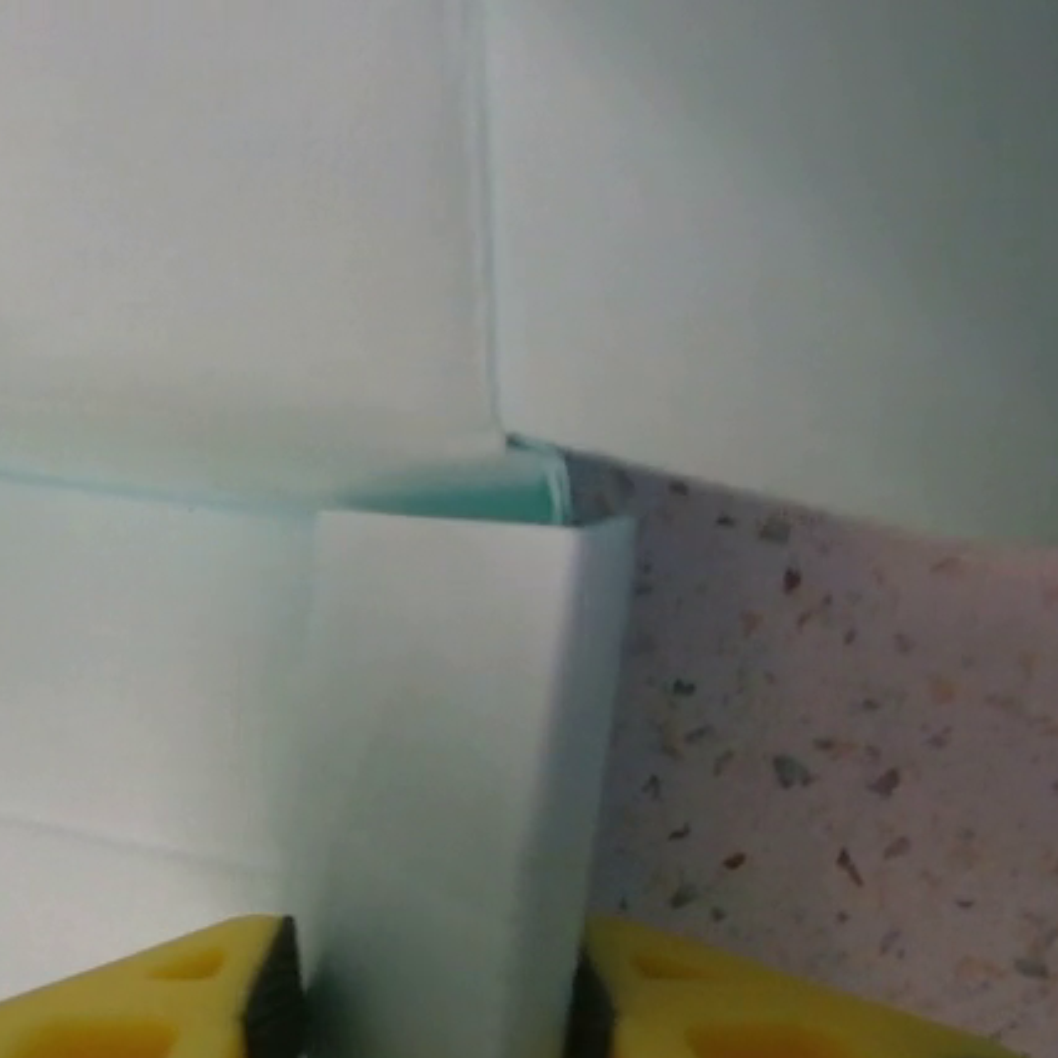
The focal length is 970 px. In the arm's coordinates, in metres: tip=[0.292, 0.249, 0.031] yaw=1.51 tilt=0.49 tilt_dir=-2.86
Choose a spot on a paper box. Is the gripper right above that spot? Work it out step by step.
Paper box: at (105, 583)
Where the gripper would land: (424, 964)
Error right in the picture: about -0.039 m
Error up in the picture: about 0.038 m
Picture right, in the arm's axes = (cos(yaw), sin(yaw)) = (cos(1.51), sin(1.51)) = (0.061, 0.998)
Picture up, in the arm's axes = (-sin(yaw), cos(yaw)) = (-0.998, 0.061)
Move = error right * picture right + error up * picture up = -0.039 * (0.061, 0.998) + 0.038 * (-0.998, 0.061) = (-0.040, -0.037) m
Target = tip + move = (0.292, 0.249) + (-0.040, -0.037) = (0.252, 0.212) m
Distance to move = sqrt((-0.040)^2 + (-0.037)^2) = 0.054 m
Lined up (within 0.02 m)? 0.054 >= 0.02, so no
